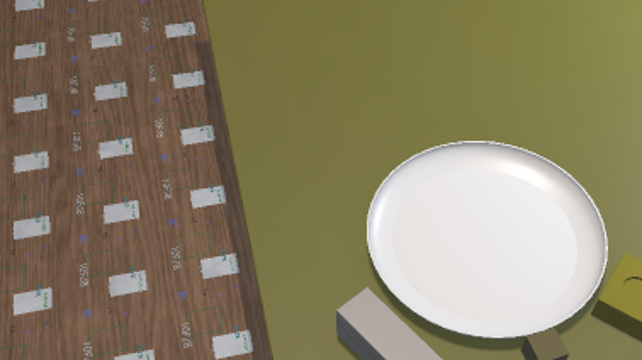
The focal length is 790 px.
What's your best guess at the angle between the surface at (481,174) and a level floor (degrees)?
3 deg.
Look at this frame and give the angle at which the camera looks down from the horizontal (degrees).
51 deg.
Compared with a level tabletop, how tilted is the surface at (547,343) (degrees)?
0 deg.
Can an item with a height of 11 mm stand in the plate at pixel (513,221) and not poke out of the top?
Yes.
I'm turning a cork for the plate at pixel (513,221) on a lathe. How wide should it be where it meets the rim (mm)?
255 mm.
